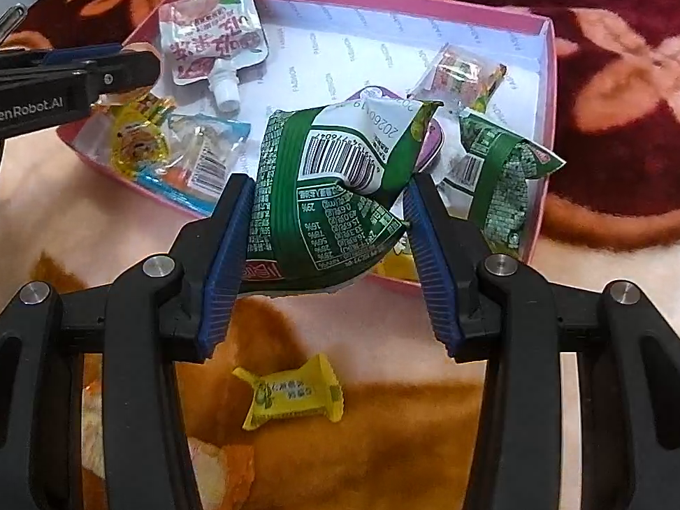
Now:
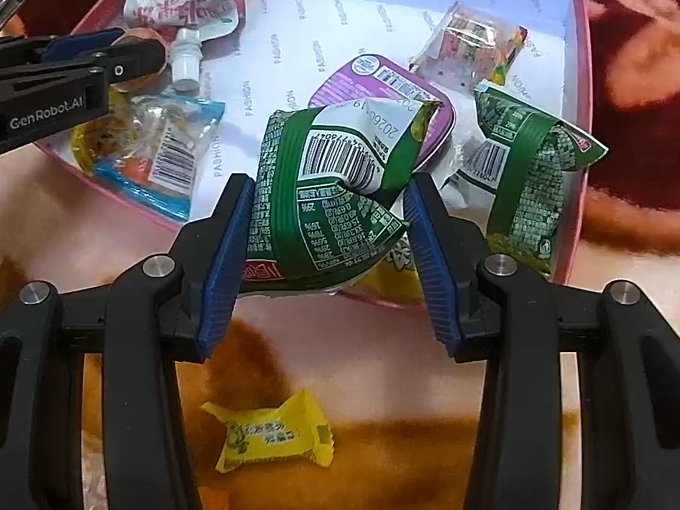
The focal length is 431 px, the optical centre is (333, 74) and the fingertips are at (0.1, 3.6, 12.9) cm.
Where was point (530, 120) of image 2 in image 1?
[500, 138]
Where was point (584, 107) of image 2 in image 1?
[549, 129]
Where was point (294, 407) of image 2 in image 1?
[311, 368]
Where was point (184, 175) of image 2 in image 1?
[216, 182]
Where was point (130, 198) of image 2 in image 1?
[170, 201]
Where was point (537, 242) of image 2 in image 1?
[506, 234]
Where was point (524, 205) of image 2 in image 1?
[495, 205]
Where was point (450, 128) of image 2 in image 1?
[441, 143]
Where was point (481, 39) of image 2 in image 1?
[467, 74]
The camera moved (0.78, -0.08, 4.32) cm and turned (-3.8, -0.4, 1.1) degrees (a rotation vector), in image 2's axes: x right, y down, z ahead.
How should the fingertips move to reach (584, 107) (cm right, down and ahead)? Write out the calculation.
Same point in image 1: (549, 129)
Lens distortion: too large to triangulate
Depth by eye: about 15.1 cm
Right of the camera: about 10.0 cm
Down from the camera: about 1.4 cm
Offset = (right, down, depth) - fingertips = (10.0, 1.4, 15.1) - (0.1, 3.6, 12.9) = (9.9, -2.2, 2.2) cm
Between the fingers? no
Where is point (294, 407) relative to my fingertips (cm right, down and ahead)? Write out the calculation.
Same point in image 1: (311, 368)
Lens distortion: too large to triangulate
Depth by eye: about 11.3 cm
Right of the camera: about -1.3 cm
Down from the camera: about 11.3 cm
Offset = (right, down, depth) - fingertips = (-1.3, 11.3, 11.3) - (0.1, 3.6, 12.9) = (-1.4, 7.7, -1.6) cm
Between the fingers? no
